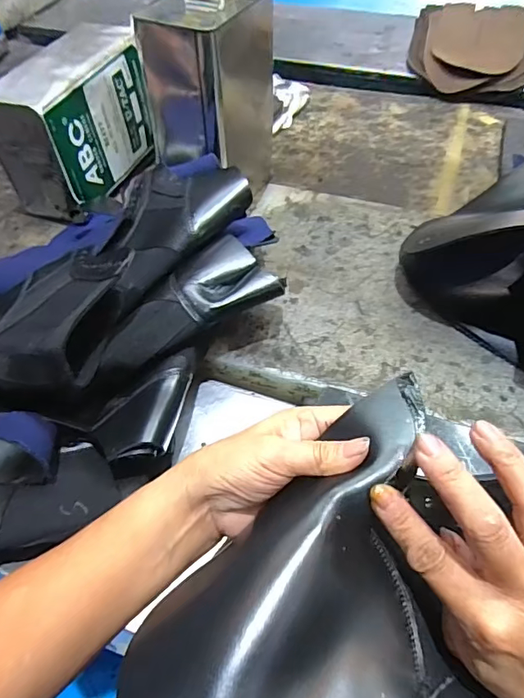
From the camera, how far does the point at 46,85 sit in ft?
1.996

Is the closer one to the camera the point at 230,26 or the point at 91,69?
the point at 230,26

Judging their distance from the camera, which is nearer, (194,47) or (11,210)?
(194,47)

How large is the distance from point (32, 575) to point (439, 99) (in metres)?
0.972

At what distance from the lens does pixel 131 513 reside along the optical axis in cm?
26.1

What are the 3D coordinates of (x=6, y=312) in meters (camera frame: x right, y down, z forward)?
(-0.255, -0.034, 0.491)

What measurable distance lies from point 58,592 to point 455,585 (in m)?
0.198

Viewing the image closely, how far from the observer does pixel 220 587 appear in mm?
240

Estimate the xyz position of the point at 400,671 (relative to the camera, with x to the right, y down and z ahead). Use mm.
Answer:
(64, 150, 213)

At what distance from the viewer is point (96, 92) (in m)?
0.657

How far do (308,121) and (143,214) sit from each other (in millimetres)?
470

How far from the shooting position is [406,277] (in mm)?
559

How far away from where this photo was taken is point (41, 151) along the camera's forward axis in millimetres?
650

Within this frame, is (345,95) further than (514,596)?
Yes

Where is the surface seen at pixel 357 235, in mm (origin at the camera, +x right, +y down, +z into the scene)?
(114, -132, 606)

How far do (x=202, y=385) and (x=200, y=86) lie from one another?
331 millimetres

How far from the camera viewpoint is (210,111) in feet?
1.945

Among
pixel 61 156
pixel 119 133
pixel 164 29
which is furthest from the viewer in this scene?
pixel 119 133

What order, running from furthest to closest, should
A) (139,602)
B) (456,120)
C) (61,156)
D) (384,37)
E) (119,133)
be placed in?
1. (384,37)
2. (456,120)
3. (119,133)
4. (61,156)
5. (139,602)

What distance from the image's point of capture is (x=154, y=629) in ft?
0.734

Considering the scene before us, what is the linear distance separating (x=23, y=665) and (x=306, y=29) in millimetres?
1195

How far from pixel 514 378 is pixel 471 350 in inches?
1.82

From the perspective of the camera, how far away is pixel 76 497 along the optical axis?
0.397 metres
